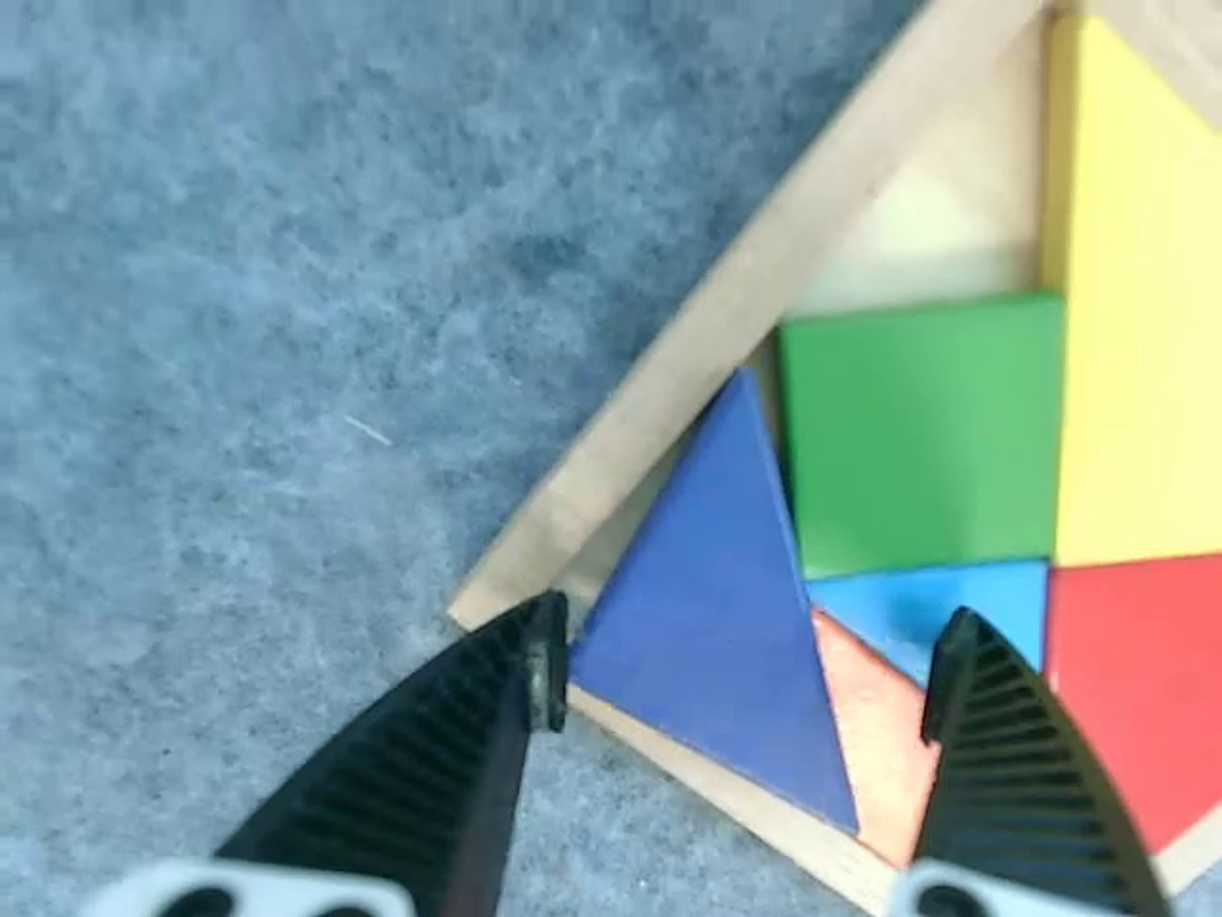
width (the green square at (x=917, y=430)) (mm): 35
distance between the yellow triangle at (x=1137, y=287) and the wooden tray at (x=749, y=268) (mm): 48
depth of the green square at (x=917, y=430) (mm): 113
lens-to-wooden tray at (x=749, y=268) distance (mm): 109
